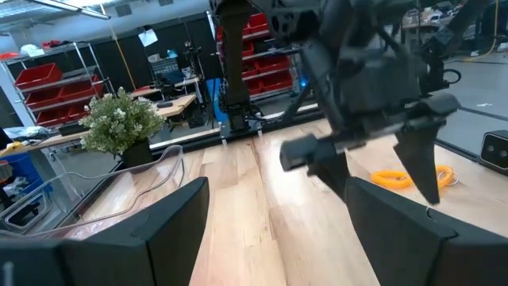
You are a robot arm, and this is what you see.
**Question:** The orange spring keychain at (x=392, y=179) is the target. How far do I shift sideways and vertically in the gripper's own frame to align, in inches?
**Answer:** Right: 8.3 in; down: 5.4 in.

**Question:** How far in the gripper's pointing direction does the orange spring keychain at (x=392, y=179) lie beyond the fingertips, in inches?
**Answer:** 10.9 in.

